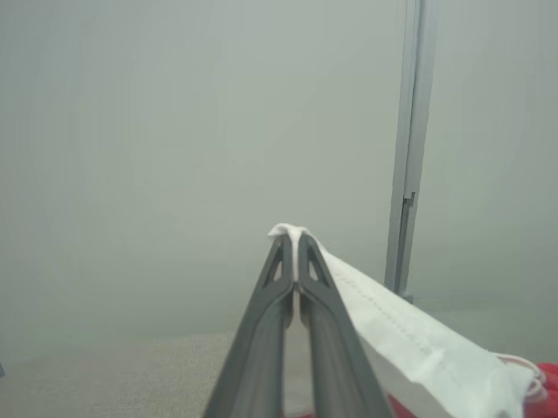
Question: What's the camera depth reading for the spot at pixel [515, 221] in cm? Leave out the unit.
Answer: 67.9

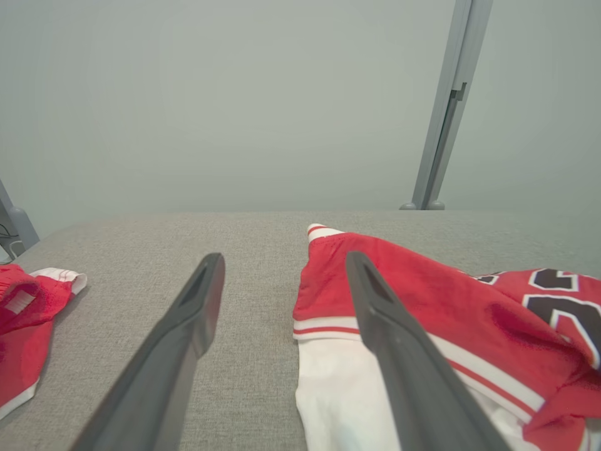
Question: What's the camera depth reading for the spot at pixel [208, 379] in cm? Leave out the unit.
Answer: 20.4

